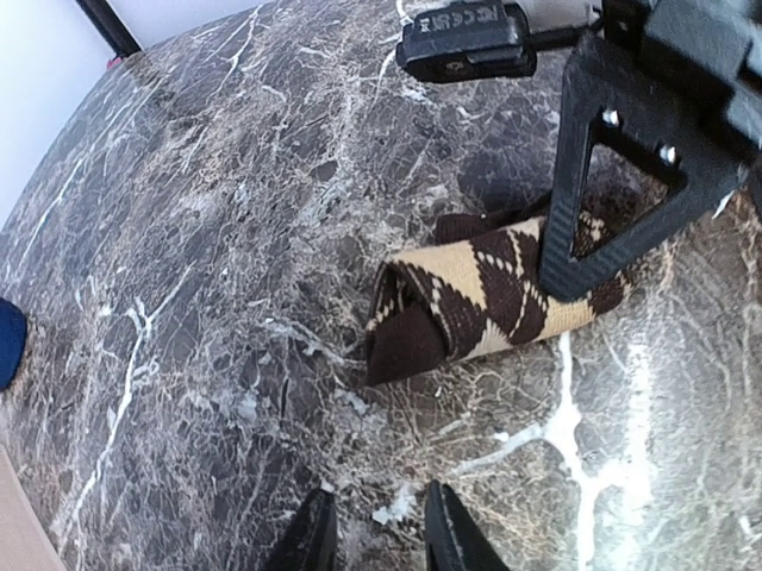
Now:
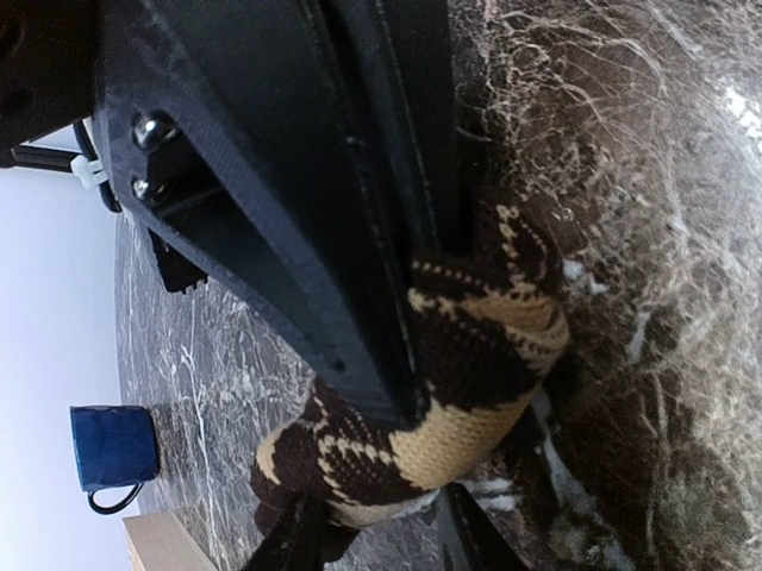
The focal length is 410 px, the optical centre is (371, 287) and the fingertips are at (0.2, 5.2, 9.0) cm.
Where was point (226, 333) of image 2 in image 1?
[238, 340]
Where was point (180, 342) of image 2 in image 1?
[136, 292]
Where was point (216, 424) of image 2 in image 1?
[158, 415]
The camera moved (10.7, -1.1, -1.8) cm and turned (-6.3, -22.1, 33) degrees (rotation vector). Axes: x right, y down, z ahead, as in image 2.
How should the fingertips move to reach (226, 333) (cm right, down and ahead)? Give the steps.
In image 1: (238, 340)
Lens distortion: small
Corrected for the turn = (238, 340) rotated by (6.3, 22.1, -33) degrees = (428, 313)
Shift in x = 428 - 226 = 202 px
Pixels from centre = 428 - 371 = 57 px
Depth = (focal length × move right - pixels from centre × move ahead) / shift = (410 × 10.7 - 57 × (-1.8)) / 202 = (4387 - (-102.6)) / 202 = 4489.6 / 202 = 22.2 cm
Right of the camera ≈ -8.2 cm
Down from the camera ≈ 2.7 cm
From the fingertips = (right, down, depth) - fingertips = (-8.2, 2.7, 22.2) - (0.2, 5.2, 9.0) = (-8.4, -2.5, 13.2) cm
Would the fingertips close on that exact spot? no
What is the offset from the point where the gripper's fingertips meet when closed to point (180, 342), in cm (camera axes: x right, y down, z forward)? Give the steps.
In image 1: (136, 292)
Lens distortion: significant, but it mostly cancels in the depth
Corrected for the turn = (136, 292) rotated by (6.3, 22.1, -33) degrees = (332, 321)
Shift in x = 332 - 180 = 152 px
Pixels from centre = 332 - 371 = -39 px
Depth = (focal length × move right - pixels from centre × move ahead) / shift = (410 × 10.7 - (-39) × (-1.8)) / 152 = (4387 - 70.2) / 152 = 4316.8 / 152 = 28.4 cm
Right of the camera ≈ -14.4 cm
Down from the camera ≈ 4.1 cm
From the fingertips = (right, down, depth) - fingertips = (-14.4, 4.1, 28.4) - (0.2, 5.2, 9.0) = (-14.6, -1.1, 19.4) cm
Would the fingertips close on that exact spot? no
